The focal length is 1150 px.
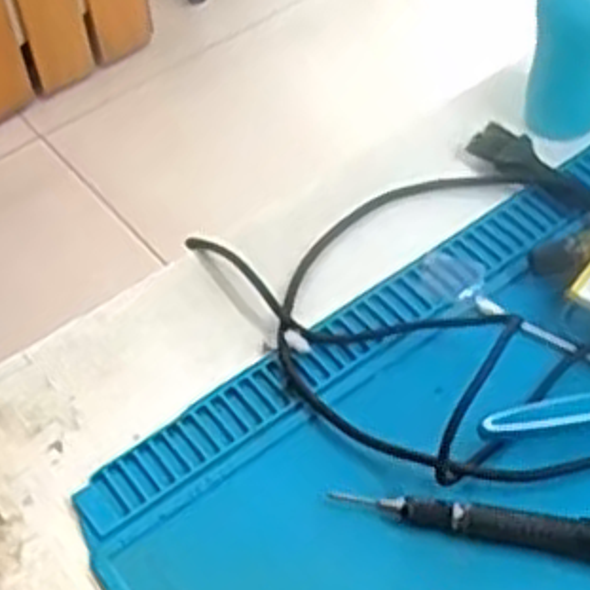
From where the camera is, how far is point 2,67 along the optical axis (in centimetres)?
162.1

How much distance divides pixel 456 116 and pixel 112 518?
0.244 metres

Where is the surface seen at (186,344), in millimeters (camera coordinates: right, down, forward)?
(-43, 20, 463)

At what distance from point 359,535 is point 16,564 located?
0.399ft

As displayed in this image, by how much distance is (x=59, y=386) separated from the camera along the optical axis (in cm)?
45.9

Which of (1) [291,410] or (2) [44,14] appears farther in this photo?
(2) [44,14]

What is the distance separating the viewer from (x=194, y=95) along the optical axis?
173.0cm

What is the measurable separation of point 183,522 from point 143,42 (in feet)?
4.673

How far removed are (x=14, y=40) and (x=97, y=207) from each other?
261 mm

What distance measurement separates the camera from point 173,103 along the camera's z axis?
1.733 metres

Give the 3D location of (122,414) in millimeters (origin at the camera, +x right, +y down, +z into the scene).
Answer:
(-67, 46, 450)

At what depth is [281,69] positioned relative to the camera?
69.96 inches

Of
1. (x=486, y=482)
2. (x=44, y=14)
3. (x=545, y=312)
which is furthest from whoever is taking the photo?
(x=44, y=14)

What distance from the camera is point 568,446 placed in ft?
1.365

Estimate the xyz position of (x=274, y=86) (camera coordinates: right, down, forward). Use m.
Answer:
(-0.032, -0.324, 1.778)

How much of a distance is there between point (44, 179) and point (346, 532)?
131.6 centimetres

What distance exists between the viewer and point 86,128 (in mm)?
1695

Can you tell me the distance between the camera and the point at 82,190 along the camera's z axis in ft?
5.356

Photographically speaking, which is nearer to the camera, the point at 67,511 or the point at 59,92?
the point at 67,511

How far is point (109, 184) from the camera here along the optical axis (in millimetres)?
1712

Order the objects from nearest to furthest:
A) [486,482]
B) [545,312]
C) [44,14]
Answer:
[486,482]
[545,312]
[44,14]

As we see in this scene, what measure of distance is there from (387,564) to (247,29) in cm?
153.0

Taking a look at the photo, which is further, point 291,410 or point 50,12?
point 50,12
